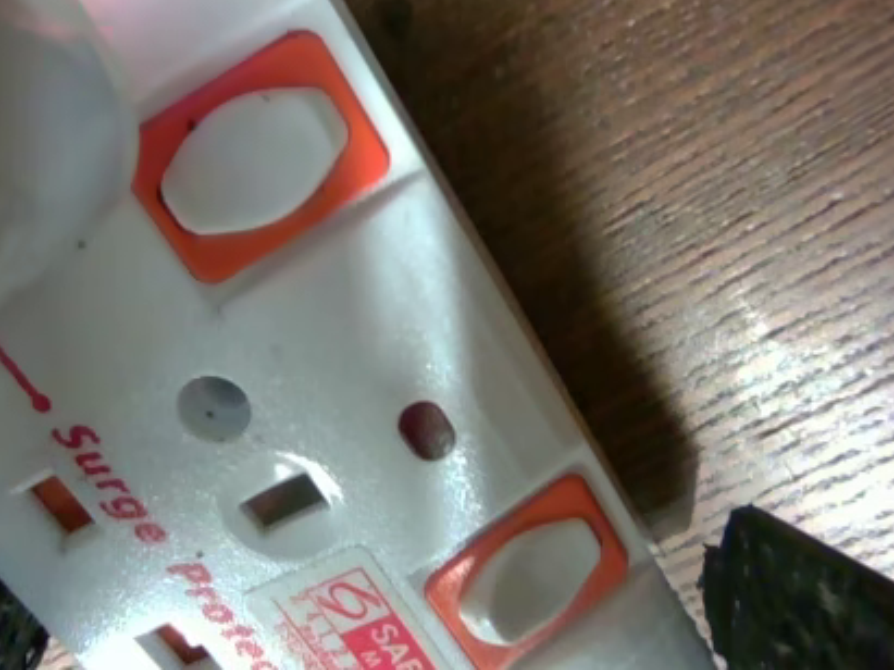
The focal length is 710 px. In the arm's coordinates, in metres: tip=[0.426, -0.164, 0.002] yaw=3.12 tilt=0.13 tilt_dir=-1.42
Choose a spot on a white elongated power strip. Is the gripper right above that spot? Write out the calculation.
White elongated power strip: at (244, 444)
Spot straight below the gripper: (383, 535)
Gap right in the picture ≈ -0.014 m
Gap up in the picture ≈ 0.025 m
Picture right, in the arm's axes = (cos(yaw), sin(yaw)) = (cos(3.12), sin(3.12)) = (-1.000, 0.022)
Picture up, in the arm's axes = (-sin(yaw), cos(yaw)) = (-0.022, -1.000)
Move = gap right · picture right + gap up · picture up = -0.014 · (-1.000, 0.022) + 0.025 · (-0.022, -1.000) = (0.013, -0.025) m
Goal = tip + move = (0.426, -0.164) + (0.013, -0.025) = (0.439, -0.189) m
Distance to move = √(0.013² + (-0.025)²) = 0.028 m
Lined up (within 0.02 m)? 0.028 ≥ 0.02, so no
